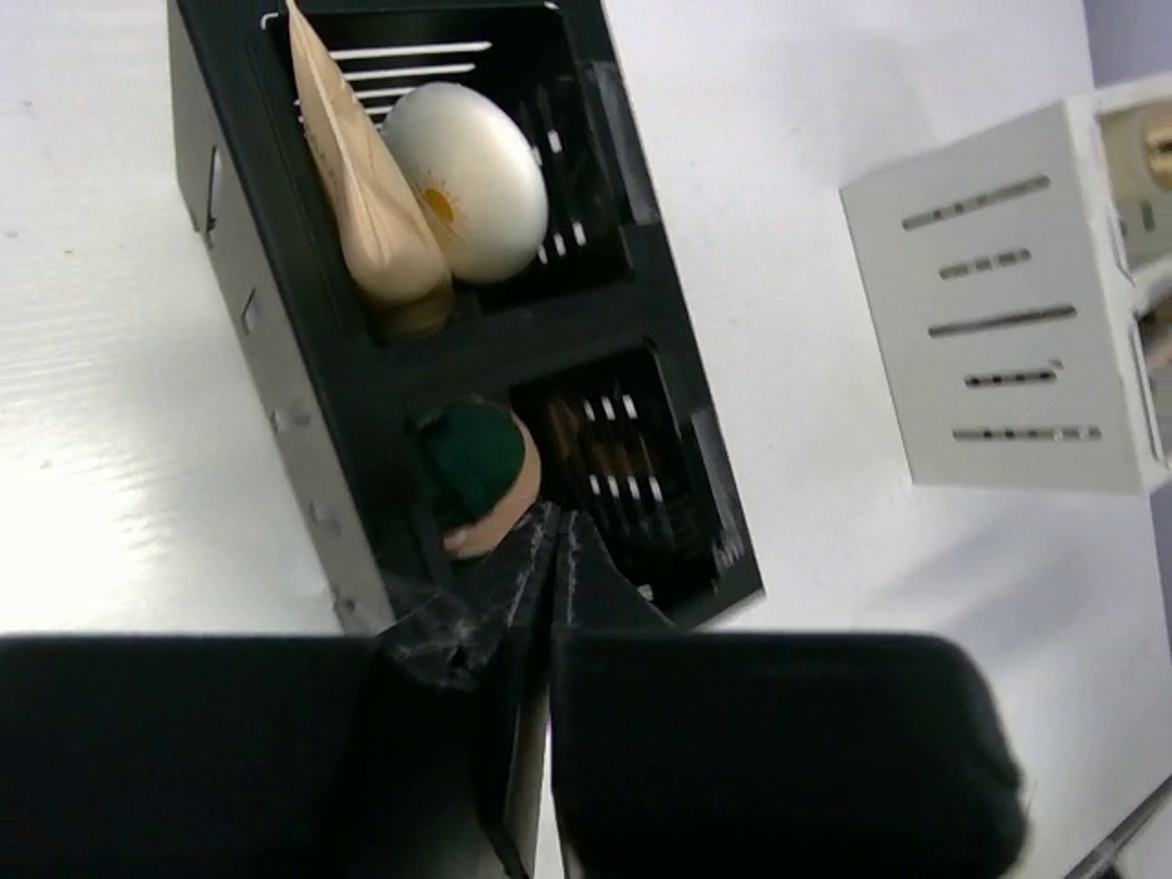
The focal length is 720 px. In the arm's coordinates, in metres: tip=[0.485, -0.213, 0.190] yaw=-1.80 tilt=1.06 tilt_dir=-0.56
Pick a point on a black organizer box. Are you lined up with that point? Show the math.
Black organizer box: at (588, 330)
Going straight down, the gripper lands at: (373, 519)
Error right in the picture ≈ 0.024 m
Error up in the picture ≈ 0.051 m
Picture right, in the arm's axes = (cos(yaw), sin(yaw)) = (cos(-1.80), sin(-1.80)) = (-0.227, -0.974)
Picture up, in the arm's axes = (-sin(yaw), cos(yaw)) = (0.974, -0.227)
Move = error right · picture right + error up · picture up = 0.024 · (-0.227, -0.974) + 0.051 · (0.974, -0.227) = (0.044, -0.035) m
Goal = tip + move = (0.485, -0.213) + (0.044, -0.035) = (0.529, -0.248) m
Length of the move = √(0.044² + (-0.035)²) = 0.056 m
Lined up (within 0.02 m)? 0.056 ≥ 0.02, so no
